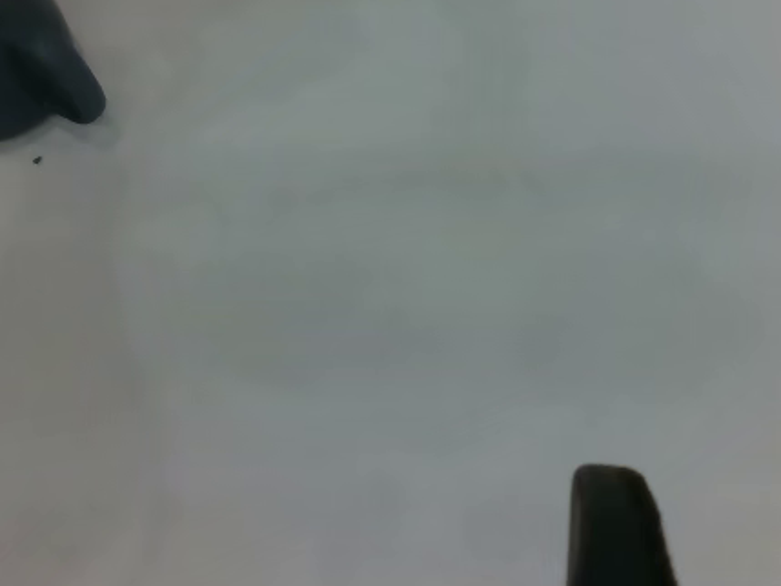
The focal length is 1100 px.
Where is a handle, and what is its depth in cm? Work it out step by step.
Pixel: (55, 75)
Edge pixels: (33, 94), (85, 63)
Size in the image = √((85 - 33)² + (94 - 63)²) = 61 px
Actual size ≈ 2.6 cm
Depth = focal length · actual size / size in the image = 1100 · 2.6 / 61 = 46.9 cm
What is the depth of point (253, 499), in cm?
43.4
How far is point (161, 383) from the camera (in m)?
0.46
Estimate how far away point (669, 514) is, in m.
0.43
